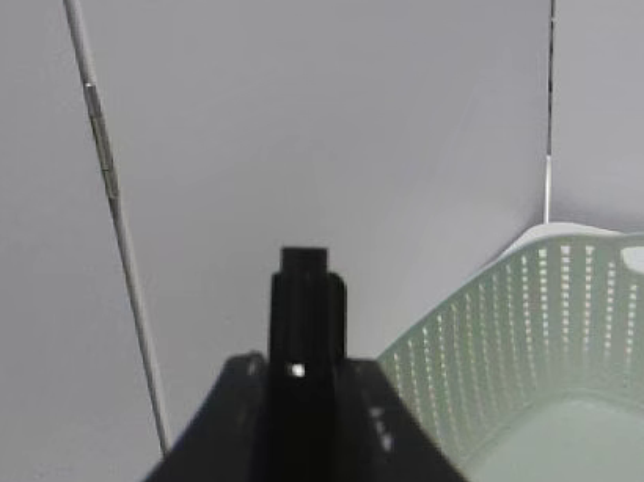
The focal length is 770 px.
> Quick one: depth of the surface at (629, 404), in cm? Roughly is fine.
45 cm
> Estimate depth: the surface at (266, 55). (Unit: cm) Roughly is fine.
37 cm
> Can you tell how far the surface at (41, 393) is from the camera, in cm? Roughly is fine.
32 cm
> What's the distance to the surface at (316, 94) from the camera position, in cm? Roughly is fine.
41 cm
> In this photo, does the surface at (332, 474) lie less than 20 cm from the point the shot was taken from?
yes
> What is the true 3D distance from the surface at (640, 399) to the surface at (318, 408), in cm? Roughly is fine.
39 cm
